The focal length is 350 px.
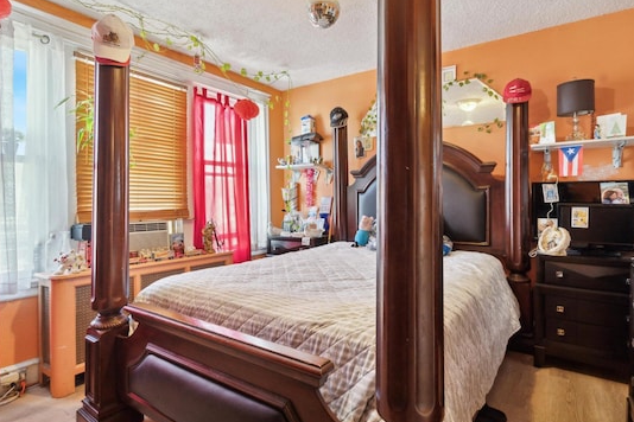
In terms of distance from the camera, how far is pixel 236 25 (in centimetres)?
277

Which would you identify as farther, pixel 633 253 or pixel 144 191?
pixel 144 191

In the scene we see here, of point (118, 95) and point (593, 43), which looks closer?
point (118, 95)

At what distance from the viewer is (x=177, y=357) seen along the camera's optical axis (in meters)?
1.49

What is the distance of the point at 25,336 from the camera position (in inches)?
93.4

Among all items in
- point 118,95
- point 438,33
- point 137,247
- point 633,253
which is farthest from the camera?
point 137,247

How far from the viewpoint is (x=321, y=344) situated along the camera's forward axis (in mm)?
1188

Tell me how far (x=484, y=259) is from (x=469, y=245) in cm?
52

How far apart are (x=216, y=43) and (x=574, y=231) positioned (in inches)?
129

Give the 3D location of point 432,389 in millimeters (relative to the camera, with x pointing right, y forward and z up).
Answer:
(255, 776, -392)

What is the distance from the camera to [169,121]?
3.25 meters

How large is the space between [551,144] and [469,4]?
1.23 metres

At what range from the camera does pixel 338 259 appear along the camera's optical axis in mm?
2498

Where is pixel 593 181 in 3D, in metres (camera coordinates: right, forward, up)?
(2.12, 2.64, 0.23)

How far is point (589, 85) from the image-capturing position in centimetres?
242

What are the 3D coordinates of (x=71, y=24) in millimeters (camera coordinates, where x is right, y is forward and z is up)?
(-1789, 2508, 1368)

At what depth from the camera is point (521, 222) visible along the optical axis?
262 centimetres

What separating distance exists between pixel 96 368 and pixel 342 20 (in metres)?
2.76

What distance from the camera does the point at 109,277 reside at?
1.68m

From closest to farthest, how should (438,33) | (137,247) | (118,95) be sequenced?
1. (438,33)
2. (118,95)
3. (137,247)

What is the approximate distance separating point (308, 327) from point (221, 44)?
9.22 feet

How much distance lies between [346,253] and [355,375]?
5.52ft

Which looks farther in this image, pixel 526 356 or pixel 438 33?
pixel 526 356
